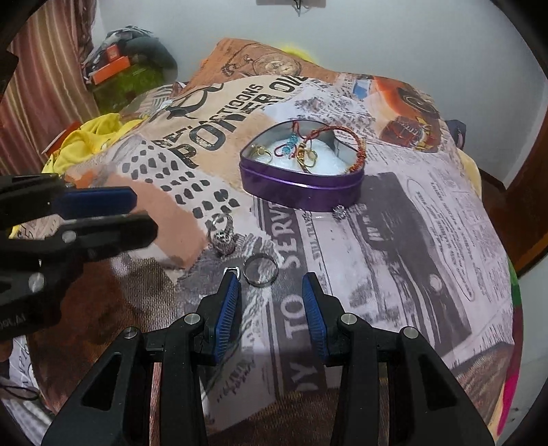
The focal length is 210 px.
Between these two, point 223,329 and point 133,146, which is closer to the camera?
point 223,329

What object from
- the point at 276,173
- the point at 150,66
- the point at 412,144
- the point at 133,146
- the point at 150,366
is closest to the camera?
the point at 150,366

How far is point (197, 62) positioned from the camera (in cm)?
115.7

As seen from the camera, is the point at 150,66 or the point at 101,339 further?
the point at 150,66

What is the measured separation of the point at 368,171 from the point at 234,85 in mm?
257

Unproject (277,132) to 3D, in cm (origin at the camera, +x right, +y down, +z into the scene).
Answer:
(1.0, -9.4, 19.5)

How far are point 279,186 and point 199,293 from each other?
0.311 feet

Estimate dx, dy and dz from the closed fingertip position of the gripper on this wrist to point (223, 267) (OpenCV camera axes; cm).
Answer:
(-3.0, -1.0, 0.5)

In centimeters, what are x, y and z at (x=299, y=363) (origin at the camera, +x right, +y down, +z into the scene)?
(1.7, 7.1, 9.3)

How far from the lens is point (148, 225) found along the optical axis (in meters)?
0.097

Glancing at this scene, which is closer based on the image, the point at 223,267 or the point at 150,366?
the point at 150,366

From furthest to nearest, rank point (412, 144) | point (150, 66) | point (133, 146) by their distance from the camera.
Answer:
point (150, 66) → point (412, 144) → point (133, 146)

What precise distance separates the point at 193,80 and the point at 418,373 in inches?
27.57

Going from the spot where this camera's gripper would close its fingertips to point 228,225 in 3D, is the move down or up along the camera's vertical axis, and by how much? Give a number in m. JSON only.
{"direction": "up", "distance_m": 0.037}

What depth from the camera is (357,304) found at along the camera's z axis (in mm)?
111

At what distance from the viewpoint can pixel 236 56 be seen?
463 mm

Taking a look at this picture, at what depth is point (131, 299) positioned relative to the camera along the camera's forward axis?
96 mm

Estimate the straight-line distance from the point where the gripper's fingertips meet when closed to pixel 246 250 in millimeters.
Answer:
28

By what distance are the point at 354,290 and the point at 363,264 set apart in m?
0.020

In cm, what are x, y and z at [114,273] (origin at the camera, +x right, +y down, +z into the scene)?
(-9.1, 2.8, 9.9)

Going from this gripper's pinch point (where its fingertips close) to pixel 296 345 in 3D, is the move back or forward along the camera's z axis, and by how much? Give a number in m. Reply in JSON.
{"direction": "back", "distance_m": 0.029}

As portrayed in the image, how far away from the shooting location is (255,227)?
0.154 m

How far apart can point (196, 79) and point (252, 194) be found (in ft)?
1.752

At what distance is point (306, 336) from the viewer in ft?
0.340

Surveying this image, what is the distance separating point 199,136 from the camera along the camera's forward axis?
0.692 feet

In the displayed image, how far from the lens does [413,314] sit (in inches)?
3.95

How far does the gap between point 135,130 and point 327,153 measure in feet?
0.880
